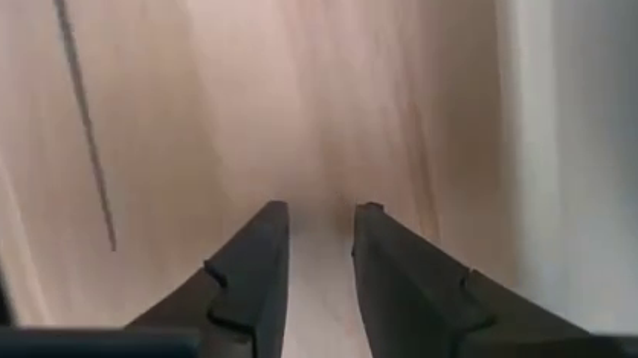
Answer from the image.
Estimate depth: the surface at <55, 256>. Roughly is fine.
10 cm
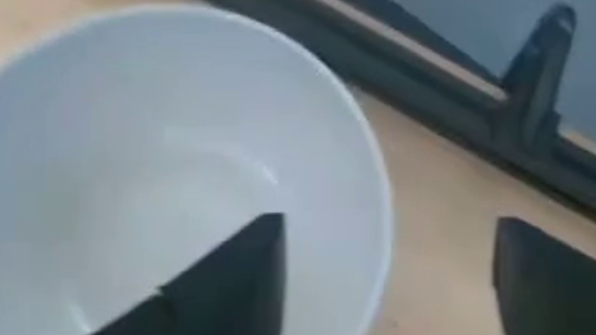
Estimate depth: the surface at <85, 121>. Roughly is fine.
24 cm
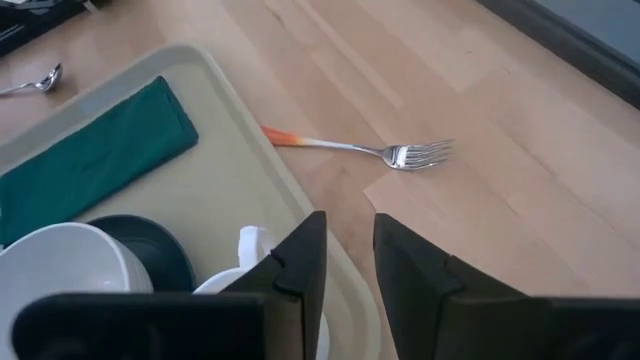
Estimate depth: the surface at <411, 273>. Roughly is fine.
7 cm
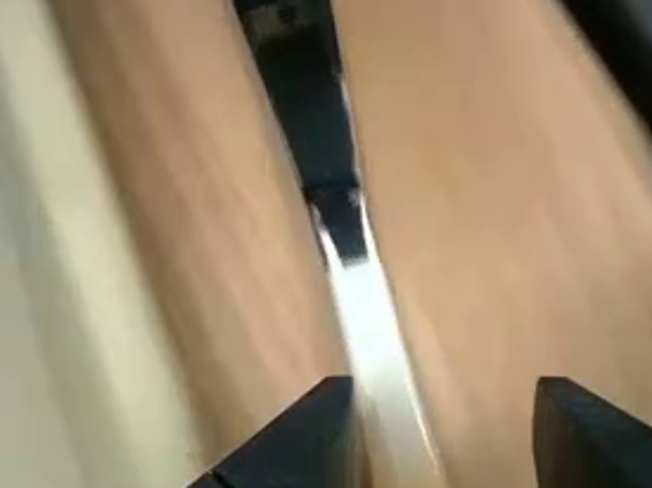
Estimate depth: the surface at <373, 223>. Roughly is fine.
14 cm
